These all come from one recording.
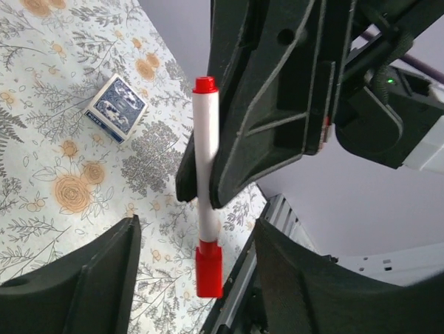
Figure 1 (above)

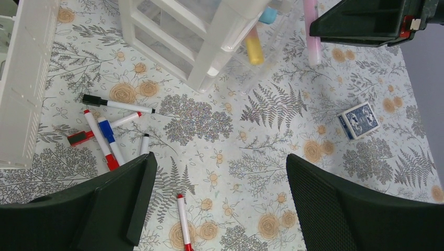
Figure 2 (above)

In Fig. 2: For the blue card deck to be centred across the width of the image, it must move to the left.
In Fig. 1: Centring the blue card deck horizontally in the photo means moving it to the right.
